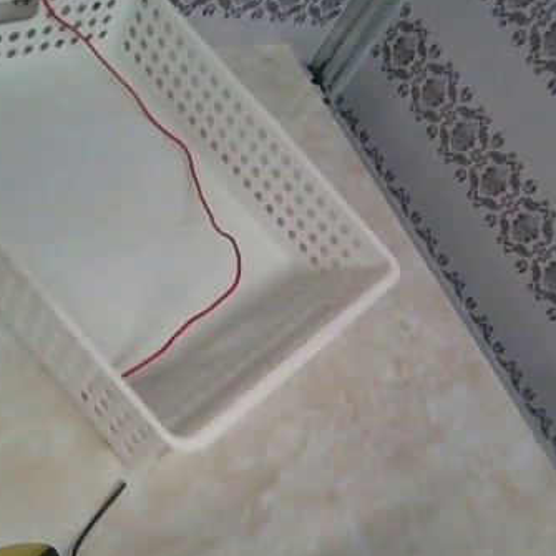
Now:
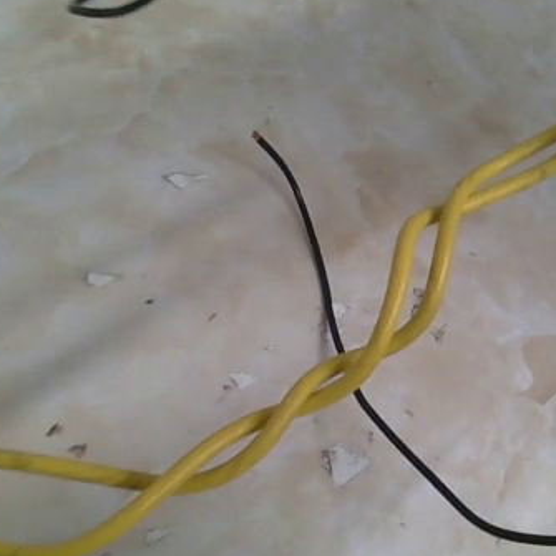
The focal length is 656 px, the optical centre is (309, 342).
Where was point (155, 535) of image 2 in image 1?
out of view
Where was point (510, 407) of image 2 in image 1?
out of view
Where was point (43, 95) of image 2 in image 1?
out of view
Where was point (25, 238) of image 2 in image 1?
out of view
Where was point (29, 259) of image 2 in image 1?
out of view
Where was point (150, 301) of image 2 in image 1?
out of view
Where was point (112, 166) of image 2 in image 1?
out of view
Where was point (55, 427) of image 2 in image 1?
out of view
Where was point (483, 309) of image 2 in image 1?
out of view
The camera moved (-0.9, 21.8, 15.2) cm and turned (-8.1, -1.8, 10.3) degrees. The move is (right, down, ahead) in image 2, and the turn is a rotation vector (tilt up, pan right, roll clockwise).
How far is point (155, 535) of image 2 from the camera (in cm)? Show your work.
Same point in image 1: out of view, so can't triangulate
Depth by eye ≈ 17.9 cm
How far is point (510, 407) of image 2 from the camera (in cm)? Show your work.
Same point in image 1: out of view, so can't triangulate
Depth by eye ≈ 25.0 cm
